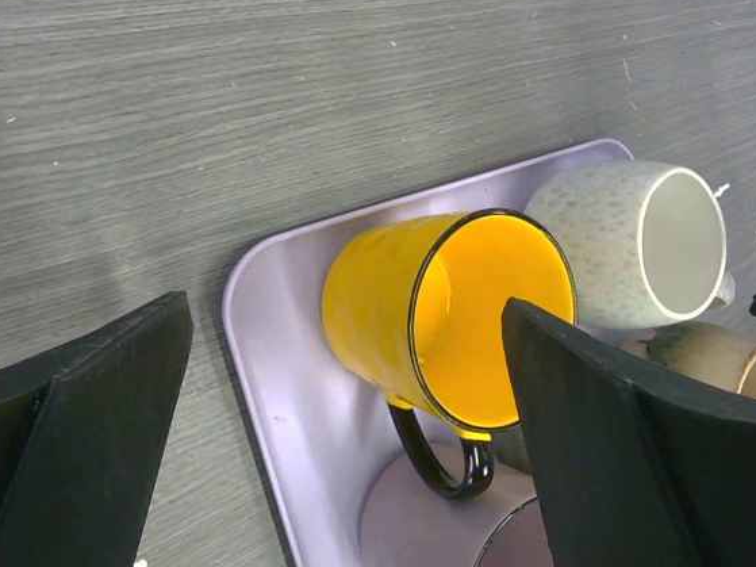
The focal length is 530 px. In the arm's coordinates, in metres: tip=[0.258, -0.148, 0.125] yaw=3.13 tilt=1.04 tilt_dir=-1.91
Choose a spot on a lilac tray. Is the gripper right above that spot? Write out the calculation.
Lilac tray: at (327, 439)
Going straight down, the gripper lands at: (237, 296)
Gap right in the image: about 0.048 m
Gap up in the image: about -0.071 m
Image right, in the arm's axes = (cos(yaw), sin(yaw)) = (cos(3.13), sin(3.13)) = (-1.000, 0.012)
Image up, in the arm's axes = (-sin(yaw), cos(yaw)) = (-0.012, -1.000)
Move = gap right * image right + gap up * image up = 0.048 * (-1.000, 0.012) + (-0.071) * (-0.012, -1.000) = (-0.047, 0.072) m
New position = tip + move = (0.258, -0.148) + (-0.047, 0.072) = (0.211, -0.076) m
Length of the move = sqrt((-0.047)^2 + 0.072^2) = 0.086 m
Lined up (within 0.02 m)? 0.086 >= 0.02, so no
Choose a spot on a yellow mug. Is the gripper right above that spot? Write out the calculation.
Yellow mug: at (417, 290)
Going straight down, the gripper lands at: (237, 296)
Gap right in the image: about 0.039 m
Gap up in the image: about 0.003 m
Image right, in the arm's axes = (cos(yaw), sin(yaw)) = (cos(3.13), sin(3.13)) = (-1.000, 0.012)
Image up, in the arm's axes = (-sin(yaw), cos(yaw)) = (-0.012, -1.000)
Move = gap right * image right + gap up * image up = 0.039 * (-1.000, 0.012) + 0.003 * (-0.012, -1.000) = (-0.039, -0.003) m
New position = tip + move = (0.258, -0.148) + (-0.039, -0.003) = (0.219, -0.151) m
Length of the move = sqrt((-0.039)^2 + (-0.003)^2) = 0.039 m
Lined up (within 0.02 m)? 0.039 >= 0.02, so no
